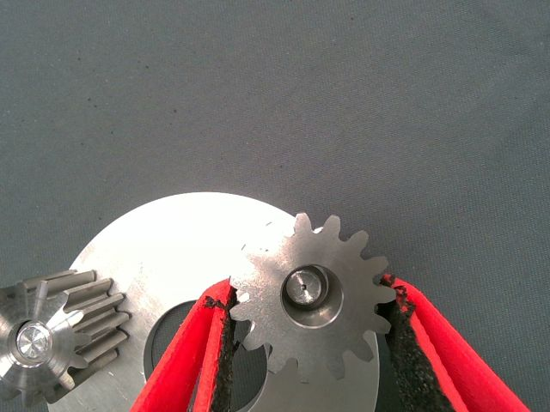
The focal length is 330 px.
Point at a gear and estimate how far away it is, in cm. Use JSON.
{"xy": [310, 296], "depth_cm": 8.7}
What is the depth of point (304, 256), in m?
0.079
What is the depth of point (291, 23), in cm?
14.6
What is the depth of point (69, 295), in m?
0.113
